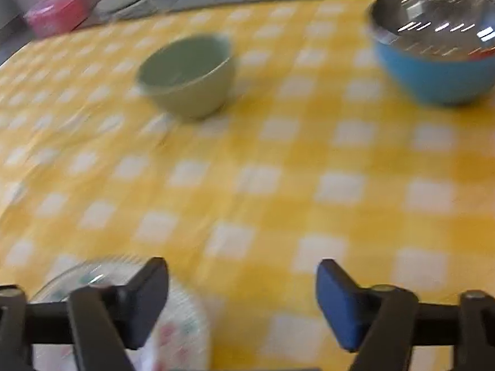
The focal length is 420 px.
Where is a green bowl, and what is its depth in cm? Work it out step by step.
Pixel: (201, 88)
Opposite edges: (141, 91), (235, 67)
Size in the image = sqrt((235 - 141)**2 + (91 - 67)**2) = 97 px
Physical size ~ 8.5 cm
Depth = focal length * physical size / size in the image = 420 * 8.5 / 97 = 36.8 cm
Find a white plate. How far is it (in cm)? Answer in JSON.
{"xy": [180, 338], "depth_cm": 22.5}
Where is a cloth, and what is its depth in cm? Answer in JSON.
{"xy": [57, 167], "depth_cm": 41.0}
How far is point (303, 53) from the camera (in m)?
0.432
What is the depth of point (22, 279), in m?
0.312
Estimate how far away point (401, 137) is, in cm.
30.9
